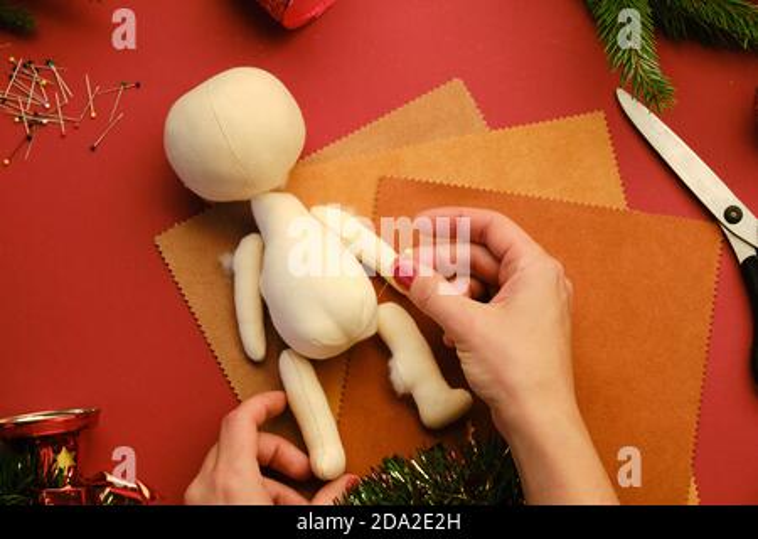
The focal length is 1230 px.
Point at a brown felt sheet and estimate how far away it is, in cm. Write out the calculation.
Pixel: (610, 334)
Endpoints: (351, 354), (708, 324)
Size in pixels = sqrt((708 - 351)**2 + (354 - 324)**2) = 358 px
Real size ~ 21.3 cm
Distance = focal length * real size / size in pixels = 1230 * 21.3 / 358 = 73.2 cm
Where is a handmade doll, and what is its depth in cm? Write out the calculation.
Pixel: (297, 256)
Endpoints: (206, 81), (425, 425)
Size in pixels = sqrt((425 - 206)**2 + (425 - 81)**2) = 408 px
Real size ~ 22.6 cm
Distance = focal length * real size / size in pixels = 1230 * 22.6 / 408 = 68.1 cm
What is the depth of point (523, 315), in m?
0.653
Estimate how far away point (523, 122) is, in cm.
75.9
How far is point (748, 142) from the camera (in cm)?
75.4
